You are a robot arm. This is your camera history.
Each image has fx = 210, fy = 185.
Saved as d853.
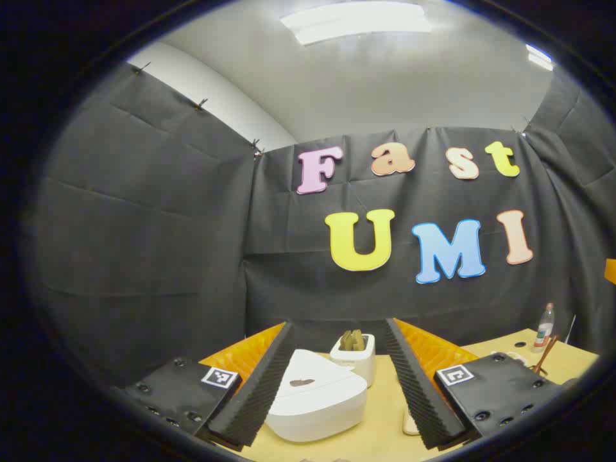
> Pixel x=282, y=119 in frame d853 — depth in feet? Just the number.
11
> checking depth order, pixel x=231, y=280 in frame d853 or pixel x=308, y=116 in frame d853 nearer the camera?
pixel x=231, y=280 in frame d853
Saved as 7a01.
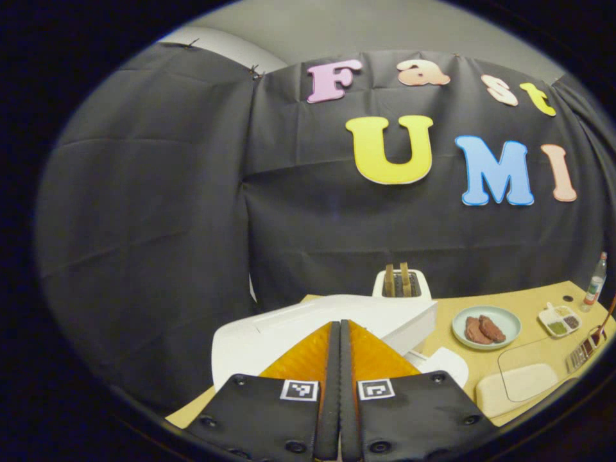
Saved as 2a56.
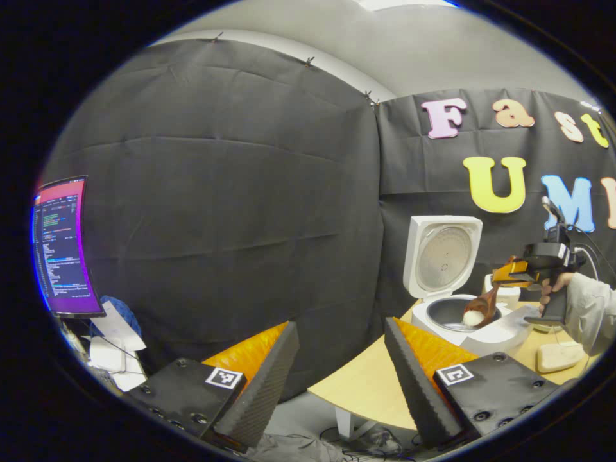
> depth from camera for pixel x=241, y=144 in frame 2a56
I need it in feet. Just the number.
2
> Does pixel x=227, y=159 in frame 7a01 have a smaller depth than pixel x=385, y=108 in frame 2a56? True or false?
True.
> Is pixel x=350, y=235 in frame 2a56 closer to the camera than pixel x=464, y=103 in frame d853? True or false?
True.
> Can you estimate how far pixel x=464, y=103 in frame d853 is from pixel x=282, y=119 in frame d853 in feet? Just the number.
10
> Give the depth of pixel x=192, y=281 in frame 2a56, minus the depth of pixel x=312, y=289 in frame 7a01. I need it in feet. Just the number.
-1
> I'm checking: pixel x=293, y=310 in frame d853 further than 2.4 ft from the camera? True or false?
True.
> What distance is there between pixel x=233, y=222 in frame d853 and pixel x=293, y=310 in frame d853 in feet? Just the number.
2
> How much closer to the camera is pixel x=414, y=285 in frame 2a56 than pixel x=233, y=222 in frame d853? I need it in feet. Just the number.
2
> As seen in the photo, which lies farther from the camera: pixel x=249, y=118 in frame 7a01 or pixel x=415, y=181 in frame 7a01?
pixel x=249, y=118 in frame 7a01
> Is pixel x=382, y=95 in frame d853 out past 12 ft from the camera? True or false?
False.
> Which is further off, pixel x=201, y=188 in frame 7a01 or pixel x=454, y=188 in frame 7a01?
pixel x=201, y=188 in frame 7a01
